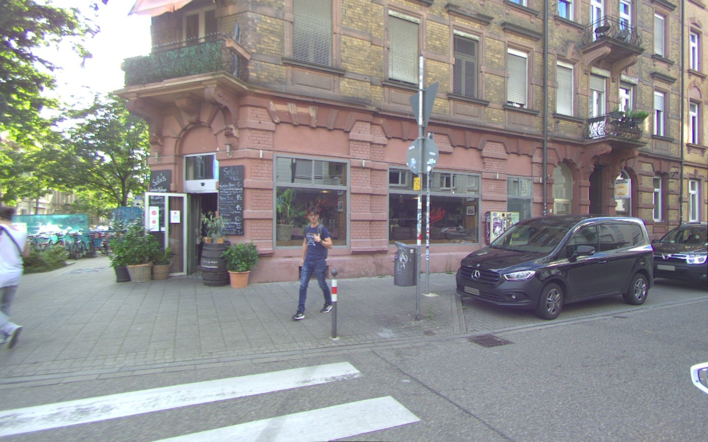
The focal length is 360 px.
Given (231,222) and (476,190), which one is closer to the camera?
(231,222)

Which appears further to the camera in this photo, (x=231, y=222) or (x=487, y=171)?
(x=487, y=171)

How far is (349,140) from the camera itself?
9811 millimetres

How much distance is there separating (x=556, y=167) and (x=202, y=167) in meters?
14.0

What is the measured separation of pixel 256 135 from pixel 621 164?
50.1 feet

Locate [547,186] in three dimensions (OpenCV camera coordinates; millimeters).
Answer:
(6969, -1292, 13251)

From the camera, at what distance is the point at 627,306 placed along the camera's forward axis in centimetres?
704

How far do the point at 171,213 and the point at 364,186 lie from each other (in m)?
5.04

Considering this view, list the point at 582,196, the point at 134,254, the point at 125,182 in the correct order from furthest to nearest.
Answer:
the point at 125,182 → the point at 582,196 → the point at 134,254

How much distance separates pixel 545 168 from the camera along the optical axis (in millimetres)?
13200

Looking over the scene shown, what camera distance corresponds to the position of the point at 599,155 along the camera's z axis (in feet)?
48.0

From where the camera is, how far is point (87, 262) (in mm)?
12113

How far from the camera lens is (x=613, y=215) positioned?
48.9 feet

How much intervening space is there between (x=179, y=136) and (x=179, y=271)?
11.1ft

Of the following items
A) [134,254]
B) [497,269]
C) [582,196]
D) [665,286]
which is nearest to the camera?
[497,269]

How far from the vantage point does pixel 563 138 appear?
44.2 ft

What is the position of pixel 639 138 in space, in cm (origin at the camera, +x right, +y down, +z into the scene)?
(1248, -362, 1604)

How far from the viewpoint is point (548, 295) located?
6.33 metres

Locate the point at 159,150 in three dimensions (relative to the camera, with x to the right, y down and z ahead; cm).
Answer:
(-519, -185, 952)

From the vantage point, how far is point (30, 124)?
1206 centimetres

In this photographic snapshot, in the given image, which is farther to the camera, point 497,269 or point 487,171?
point 487,171

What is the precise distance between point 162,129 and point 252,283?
4.64 metres

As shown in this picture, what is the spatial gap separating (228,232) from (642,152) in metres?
17.5
